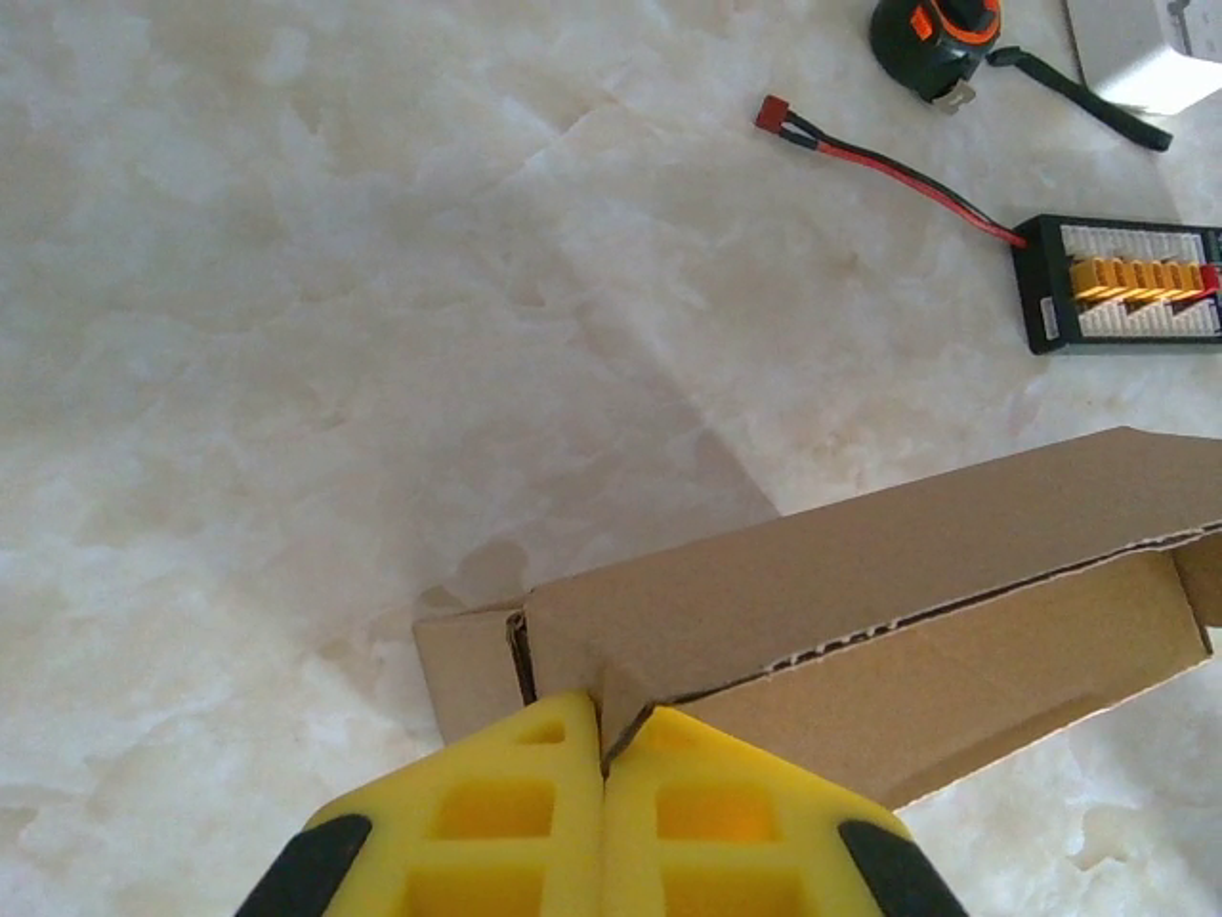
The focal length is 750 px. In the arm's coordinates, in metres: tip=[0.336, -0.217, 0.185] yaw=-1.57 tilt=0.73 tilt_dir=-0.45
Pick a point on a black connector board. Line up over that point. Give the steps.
Black connector board: pixel (1104, 285)
Spot straight below the gripper: (419, 658)
Error right in the image: about 0.311 m
Error up in the image: about 0.171 m
Image right, in the arm's axes = (cos(yaw), sin(yaw)) = (cos(-1.57), sin(-1.57)) = (0.001, -1.000)
Image up, in the arm's axes = (-sin(yaw), cos(yaw)) = (1.000, 0.001)
Move = error right * image right + error up * image up = 0.311 * (0.001, -1.000) + 0.171 * (1.000, 0.001) = (0.171, -0.311) m
New position = tip + move = (0.336, -0.217) + (0.171, -0.311) = (0.507, -0.528) m
Distance to move = sqrt(0.171^2 + (-0.311)^2) = 0.355 m
Lined up to begin with (within 0.02 m)? 0.355 >= 0.02, so no
